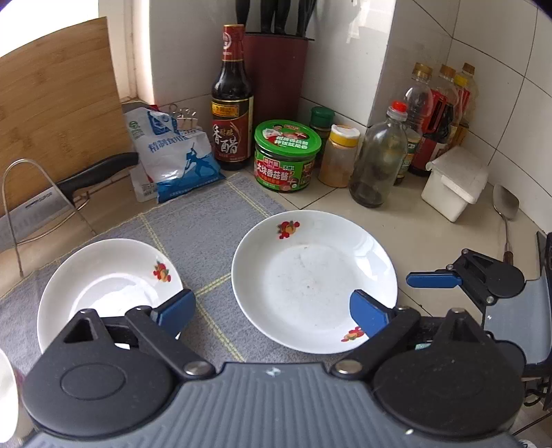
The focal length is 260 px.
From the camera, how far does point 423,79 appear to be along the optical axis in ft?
1.03

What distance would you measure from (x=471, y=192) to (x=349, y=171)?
0.736 ft

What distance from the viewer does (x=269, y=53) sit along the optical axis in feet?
1.09

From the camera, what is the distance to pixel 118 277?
258mm

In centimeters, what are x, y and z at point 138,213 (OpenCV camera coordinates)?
(-19.9, -2.6, 34.3)

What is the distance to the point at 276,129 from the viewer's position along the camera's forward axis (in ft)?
1.25

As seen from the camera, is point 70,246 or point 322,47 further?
point 322,47

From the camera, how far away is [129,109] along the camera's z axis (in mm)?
306

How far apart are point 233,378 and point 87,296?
276mm

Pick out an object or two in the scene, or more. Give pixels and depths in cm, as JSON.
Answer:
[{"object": "shallow bowl", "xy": [104, 283], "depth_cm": 24.9}]

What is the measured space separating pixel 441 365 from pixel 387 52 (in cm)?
40.0

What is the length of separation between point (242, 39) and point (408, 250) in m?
0.39

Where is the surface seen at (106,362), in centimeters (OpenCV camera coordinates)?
(-4.5, 3.6, 5.2)

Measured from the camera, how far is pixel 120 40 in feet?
1.00

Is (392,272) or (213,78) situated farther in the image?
(213,78)

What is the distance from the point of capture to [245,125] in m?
0.38

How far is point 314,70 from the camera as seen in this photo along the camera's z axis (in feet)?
1.30

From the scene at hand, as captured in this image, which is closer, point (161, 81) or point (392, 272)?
point (392, 272)
